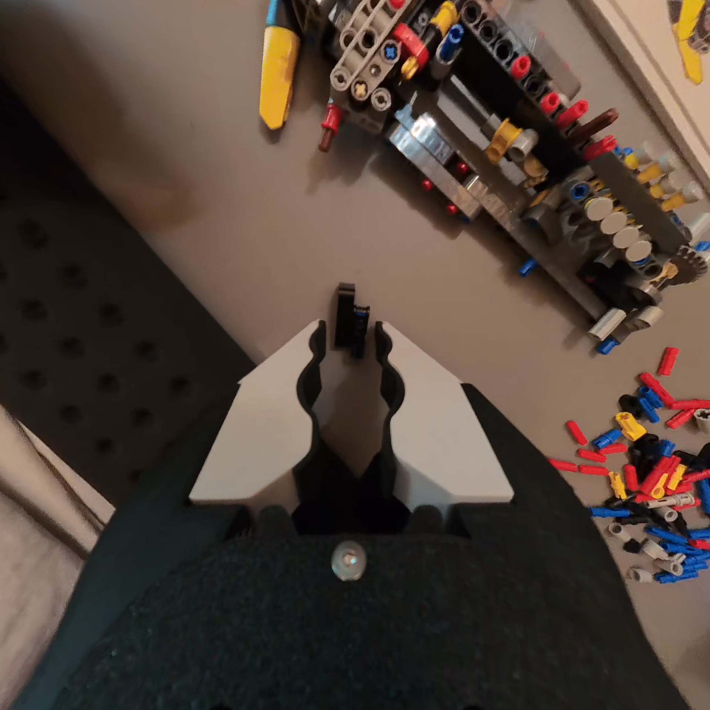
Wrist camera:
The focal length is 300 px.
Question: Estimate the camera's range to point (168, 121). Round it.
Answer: Point (168, 121) sits about 5 inches away.

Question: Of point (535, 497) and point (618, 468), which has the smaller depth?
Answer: Closer: point (535, 497)

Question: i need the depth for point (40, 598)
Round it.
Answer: 5 inches from the camera.

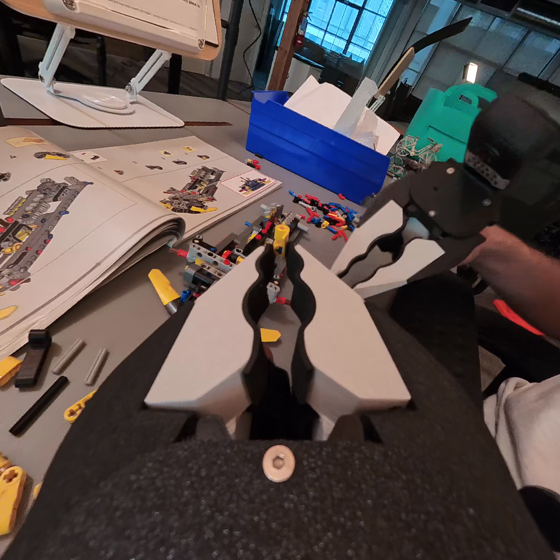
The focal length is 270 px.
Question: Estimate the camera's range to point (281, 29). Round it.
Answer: Point (281, 29) sits about 192 inches away.

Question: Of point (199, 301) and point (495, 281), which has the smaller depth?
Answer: Closer: point (199, 301)

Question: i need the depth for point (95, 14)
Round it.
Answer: 12 inches from the camera.

